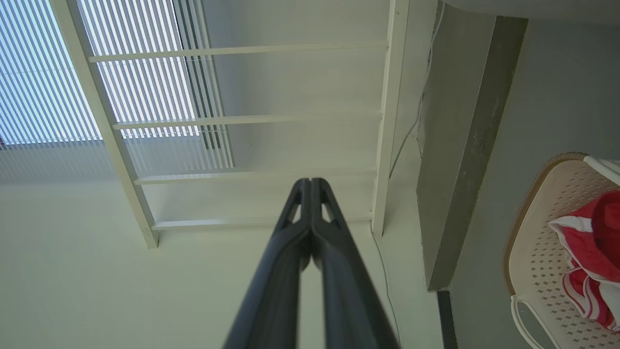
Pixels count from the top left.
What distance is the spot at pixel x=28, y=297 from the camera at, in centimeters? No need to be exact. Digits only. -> 100
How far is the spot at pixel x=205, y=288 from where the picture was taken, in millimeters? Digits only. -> 1022
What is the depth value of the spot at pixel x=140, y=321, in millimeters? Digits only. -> 988
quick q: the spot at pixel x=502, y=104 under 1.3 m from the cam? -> yes
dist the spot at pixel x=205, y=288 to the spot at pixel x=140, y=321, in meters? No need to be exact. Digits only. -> 0.25
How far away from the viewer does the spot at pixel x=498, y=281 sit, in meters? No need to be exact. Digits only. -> 0.75
